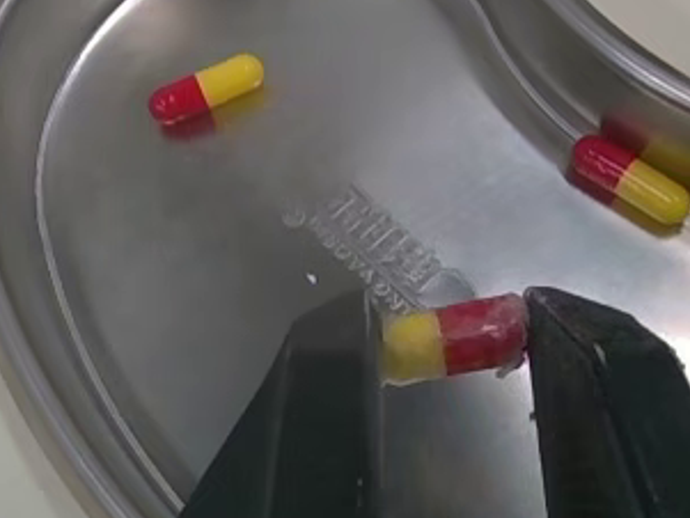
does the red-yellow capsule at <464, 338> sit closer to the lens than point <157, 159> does yes
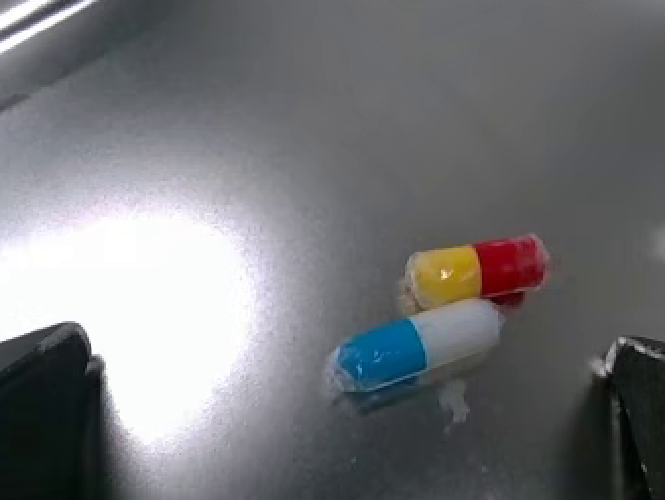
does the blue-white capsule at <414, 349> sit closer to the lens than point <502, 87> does yes
